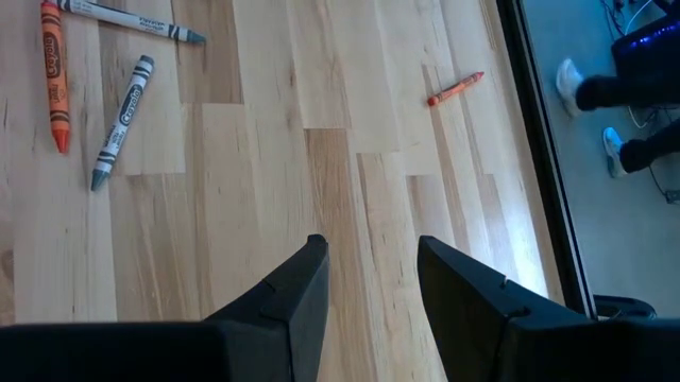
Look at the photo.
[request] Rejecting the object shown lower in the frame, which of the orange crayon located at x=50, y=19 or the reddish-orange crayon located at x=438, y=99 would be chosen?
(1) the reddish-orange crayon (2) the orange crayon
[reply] 2
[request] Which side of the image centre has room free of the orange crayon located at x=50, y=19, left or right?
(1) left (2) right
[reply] 2
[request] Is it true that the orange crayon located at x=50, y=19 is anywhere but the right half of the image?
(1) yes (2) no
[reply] 1
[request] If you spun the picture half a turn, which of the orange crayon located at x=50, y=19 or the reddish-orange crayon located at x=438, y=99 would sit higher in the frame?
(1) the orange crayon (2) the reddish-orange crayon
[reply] 2
